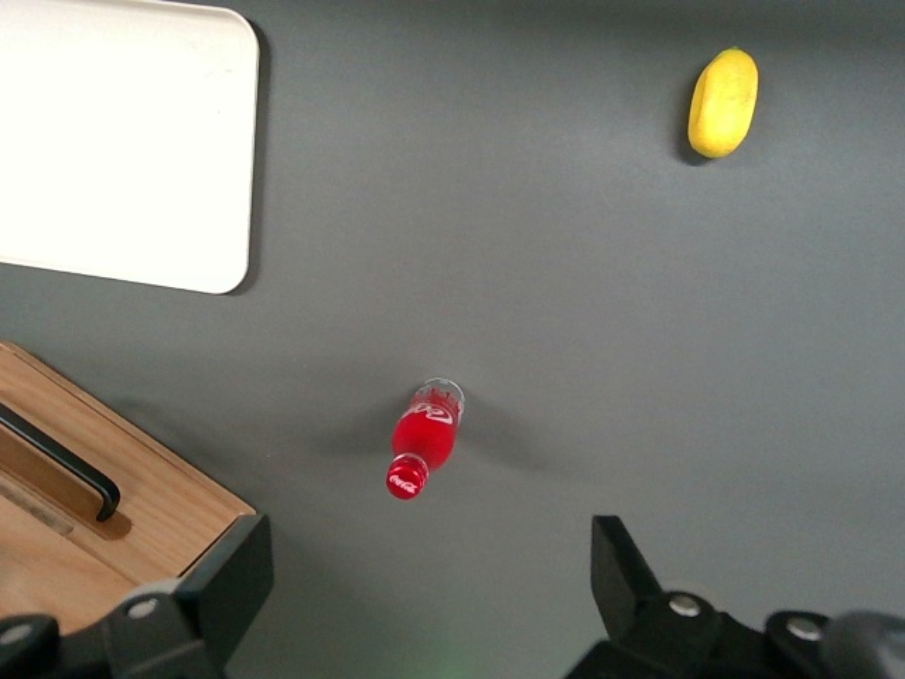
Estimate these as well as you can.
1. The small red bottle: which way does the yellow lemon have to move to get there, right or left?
Left.
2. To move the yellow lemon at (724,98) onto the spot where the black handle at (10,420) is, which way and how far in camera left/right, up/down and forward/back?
61.6 centimeters left, 27.2 centimeters down, 2.8 centimeters forward.
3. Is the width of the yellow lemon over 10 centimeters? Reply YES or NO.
NO.
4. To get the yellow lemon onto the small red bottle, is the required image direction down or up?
Down.
